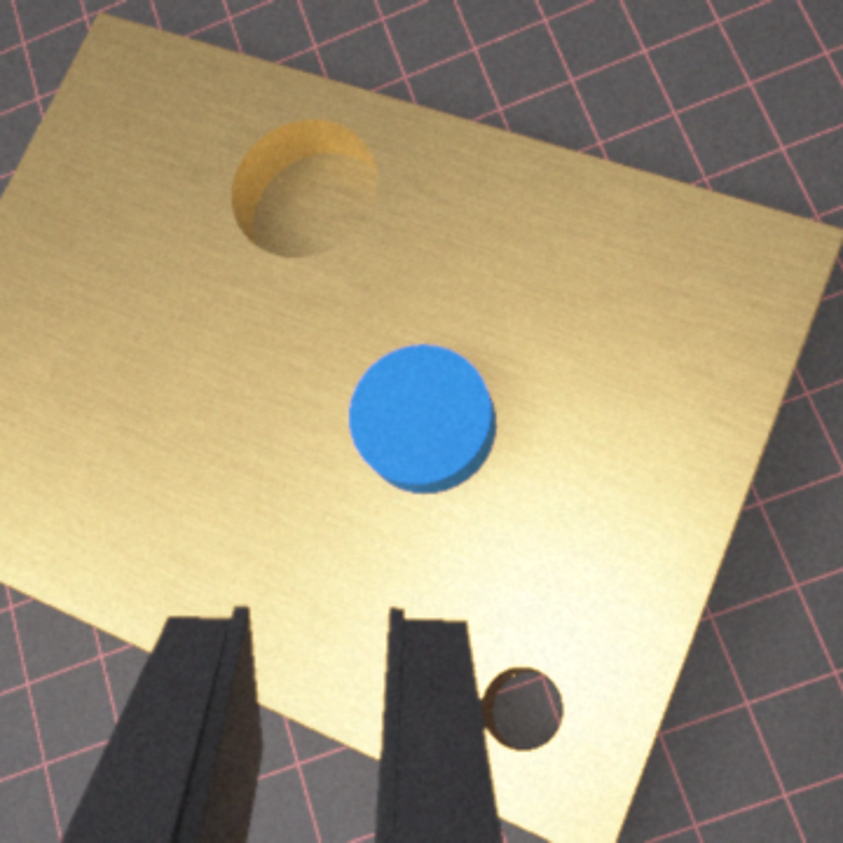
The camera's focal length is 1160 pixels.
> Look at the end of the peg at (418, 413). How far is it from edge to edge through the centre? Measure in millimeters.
32 millimetres.
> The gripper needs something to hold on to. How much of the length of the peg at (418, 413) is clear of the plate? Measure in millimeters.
11 millimetres.
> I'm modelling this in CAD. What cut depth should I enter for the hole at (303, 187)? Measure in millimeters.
17 millimetres.
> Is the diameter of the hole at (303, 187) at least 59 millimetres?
No.
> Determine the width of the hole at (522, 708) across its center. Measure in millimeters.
18 millimetres.
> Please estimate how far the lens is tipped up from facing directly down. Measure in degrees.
19°.
